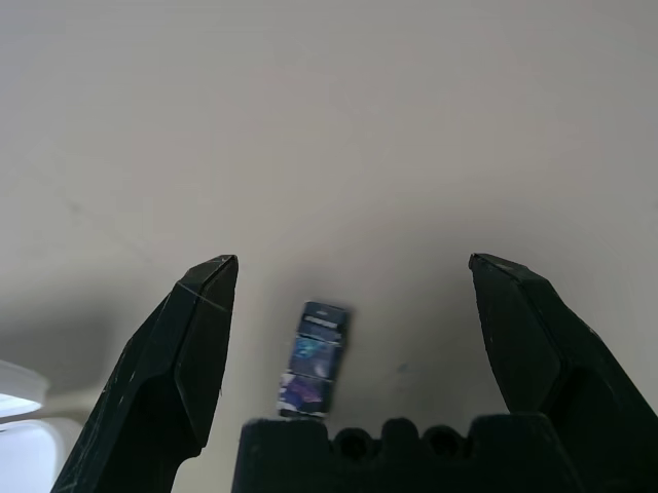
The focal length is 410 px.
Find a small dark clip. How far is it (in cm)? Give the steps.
Pixel: (312, 357)
Endpoints: (290, 355), (338, 368)
Apparent size = √((338 - 290)² + (368 - 355)²) = 50 px
Physical size ≈ 1.8 cm
Distance = focal length × physical size / apparent size = 410 × 1.8 / 50 = 14.8 cm
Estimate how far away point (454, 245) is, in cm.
16.6
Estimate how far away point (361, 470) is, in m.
0.06
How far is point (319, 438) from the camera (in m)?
0.06
